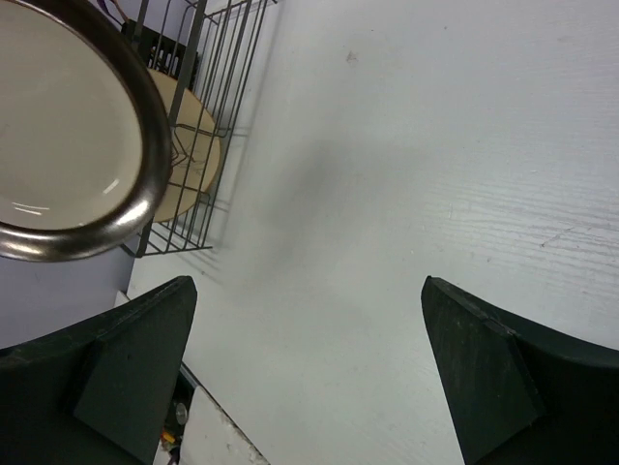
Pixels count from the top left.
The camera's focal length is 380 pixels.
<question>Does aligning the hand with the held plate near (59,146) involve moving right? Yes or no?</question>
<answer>No</answer>
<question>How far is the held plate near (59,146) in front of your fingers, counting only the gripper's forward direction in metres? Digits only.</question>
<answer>0.153</answer>
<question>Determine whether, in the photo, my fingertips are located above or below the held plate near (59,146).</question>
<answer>Below</answer>
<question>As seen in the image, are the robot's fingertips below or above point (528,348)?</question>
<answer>Above</answer>
